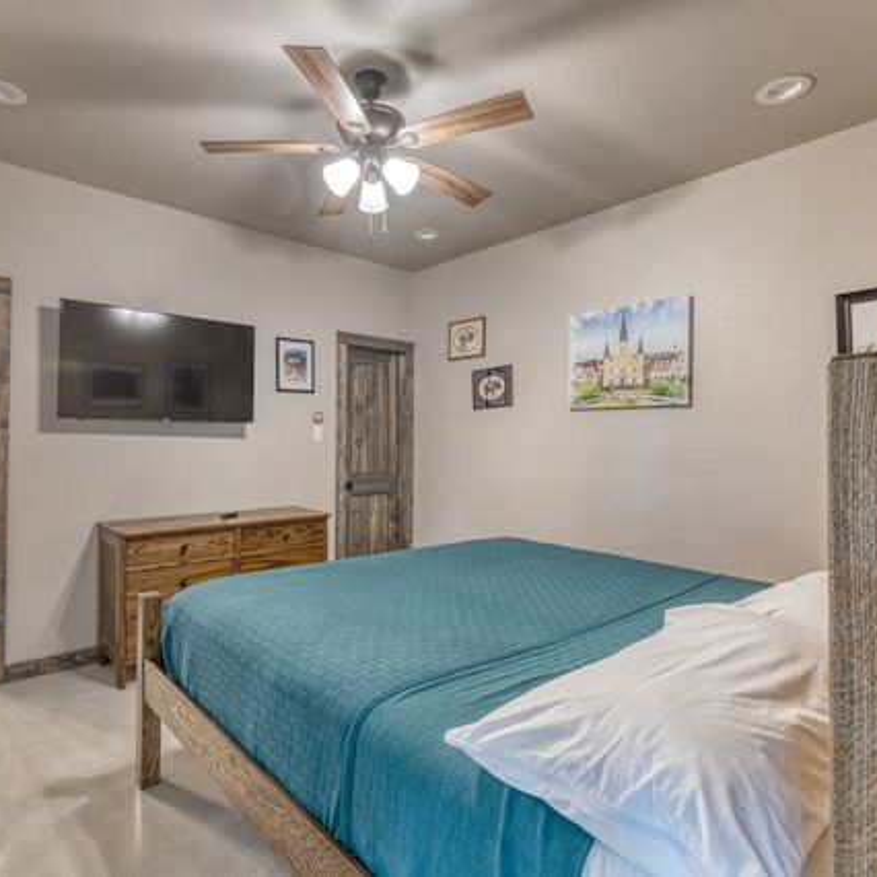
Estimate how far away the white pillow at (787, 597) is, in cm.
157.8
